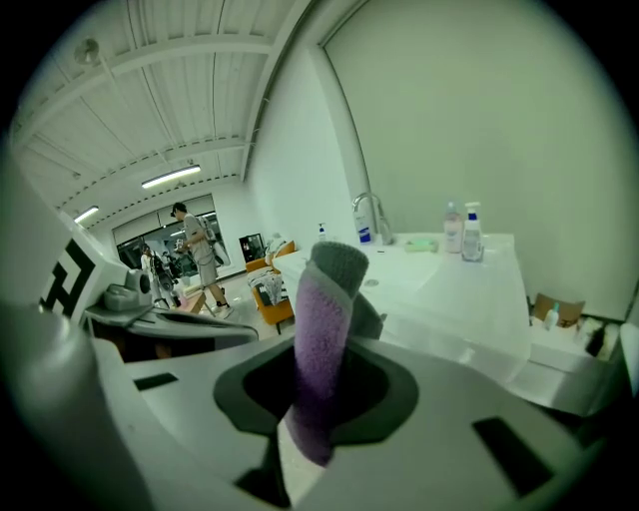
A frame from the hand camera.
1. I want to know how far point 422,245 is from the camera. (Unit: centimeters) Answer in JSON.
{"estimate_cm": 49.7}
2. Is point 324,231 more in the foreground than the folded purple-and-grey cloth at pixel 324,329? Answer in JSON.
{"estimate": false}
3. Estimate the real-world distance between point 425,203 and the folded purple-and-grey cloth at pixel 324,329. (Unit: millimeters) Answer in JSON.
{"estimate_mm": 866}
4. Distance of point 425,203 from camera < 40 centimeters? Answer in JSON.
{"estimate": false}
